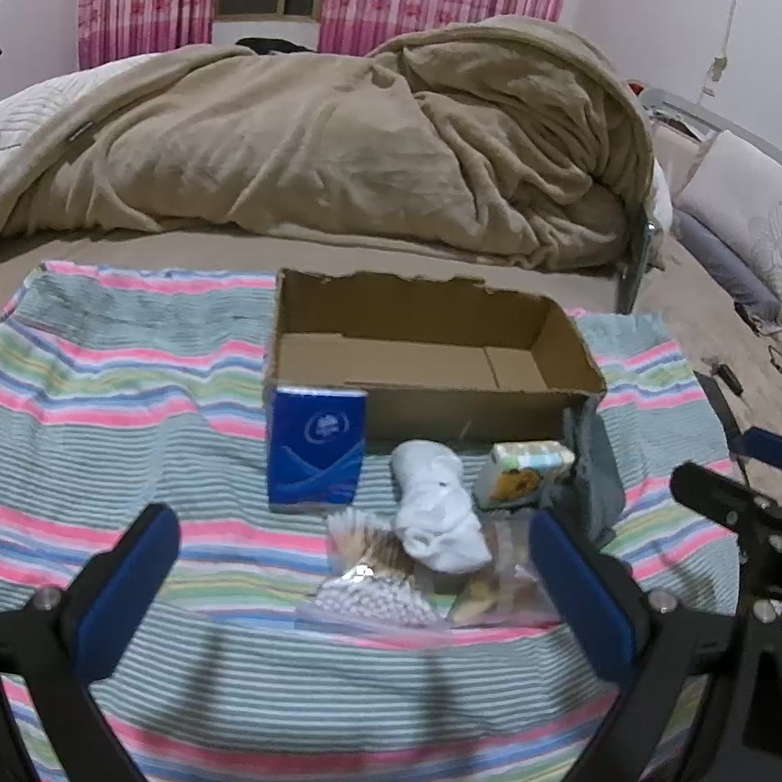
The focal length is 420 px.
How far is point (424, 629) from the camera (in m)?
0.214
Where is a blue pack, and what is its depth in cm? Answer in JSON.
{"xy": [317, 426], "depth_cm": 24.3}
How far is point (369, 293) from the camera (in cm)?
34.9
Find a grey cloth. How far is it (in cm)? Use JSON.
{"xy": [696, 231], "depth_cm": 96.1}
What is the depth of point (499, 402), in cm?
27.8
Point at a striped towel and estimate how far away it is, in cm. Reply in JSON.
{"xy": [118, 389], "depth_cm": 31.2}
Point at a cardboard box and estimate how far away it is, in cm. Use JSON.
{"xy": [451, 361], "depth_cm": 37.8}
